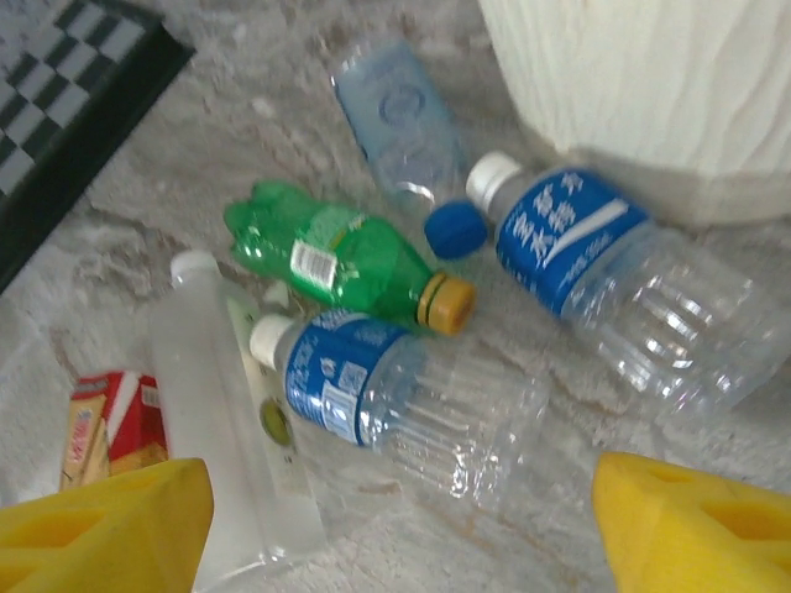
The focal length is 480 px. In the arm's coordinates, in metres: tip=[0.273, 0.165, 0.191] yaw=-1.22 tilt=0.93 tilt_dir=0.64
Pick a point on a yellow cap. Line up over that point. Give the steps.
Yellow cap: at (446, 303)
Spot straight below the gripper: (525, 500)
Gap right in the image ≈ -0.022 m
Gap up in the image ≈ 0.092 m
Image right, in the arm's axes = (cos(yaw), sin(yaw)) = (cos(-1.22), sin(-1.22)) = (0.344, -0.939)
Image up, in the arm's axes = (-sin(yaw), cos(yaw)) = (0.939, 0.344)
Move = gap right × image right + gap up × image up = -0.022 × (0.344, -0.939) + 0.092 × (0.939, 0.344) = (0.079, 0.052) m
Goal = tip + move = (0.273, 0.165) + (0.079, 0.052) = (0.352, 0.217) m
Distance to move = √(0.079² + 0.052²) = 0.095 m
Lined up already (within 0.02 m)? 0.095 ≥ 0.02, so no
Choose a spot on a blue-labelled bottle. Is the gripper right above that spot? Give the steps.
Blue-labelled bottle: at (687, 328)
Spot straight below the gripper: (525, 500)
Gap right in the image ≈ 0.076 m
Gap up in the image ≈ 0.057 m
Image right, in the arm's axes = (cos(yaw), sin(yaw)) = (cos(-1.22), sin(-1.22)) = (0.344, -0.939)
Image up, in the arm's axes = (-sin(yaw), cos(yaw)) = (0.939, 0.344)
Move = gap right × image right + gap up × image up = 0.076 × (0.344, -0.939) + 0.057 × (0.939, 0.344) = (0.080, -0.052) m
Goal = tip + move = (0.273, 0.165) + (0.080, -0.052) = (0.353, 0.113) m
Distance to move = √(0.080² + (-0.052)²) = 0.095 m
Lined up (within 0.02 m)? 0.095 ≥ 0.02, so no
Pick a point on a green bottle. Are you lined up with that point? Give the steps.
Green bottle: at (341, 256)
Spot straight below the gripper: (525, 500)
Gap right in the image ≈ -0.071 m
Gap up in the image ≈ 0.120 m
Image right, in the arm's axes = (cos(yaw), sin(yaw)) = (cos(-1.22), sin(-1.22)) = (0.344, -0.939)
Image up, in the arm's axes = (-sin(yaw), cos(yaw)) = (0.939, 0.344)
Move = gap right × image right + gap up × image up = -0.071 × (0.344, -0.939) + 0.120 × (0.939, 0.344) = (0.088, 0.108) m
Goal = tip + move = (0.273, 0.165) + (0.088, 0.108) = (0.361, 0.273) m
Distance to move = √(0.088² + 0.108²) = 0.139 m
Lined up (within 0.02 m)? 0.139 ≥ 0.02, so no
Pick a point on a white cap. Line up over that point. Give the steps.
White cap: at (496, 167)
Spot straight below the gripper: (525, 500)
Gap right in the image ≈ 0.012 m (as if seen from straight overhead; perspective puts the point's pixel left of the landing spot)
Gap up in the image ≈ 0.161 m
Image right, in the arm's axes = (cos(yaw), sin(yaw)) = (cos(-1.22), sin(-1.22)) = (0.344, -0.939)
Image up, in the arm's axes = (-sin(yaw), cos(yaw)) = (0.939, 0.344)
Move = gap right × image right + gap up × image up = 0.012 × (0.344, -0.939) + 0.161 × (0.939, 0.344) = (0.155, 0.044) m
Goal = tip + move = (0.273, 0.165) + (0.155, 0.044) = (0.428, 0.209) m
Distance to move = √(0.155² + 0.044²) = 0.161 m
Lined up already (within 0.02 m)? 0.161 ≥ 0.02, so no
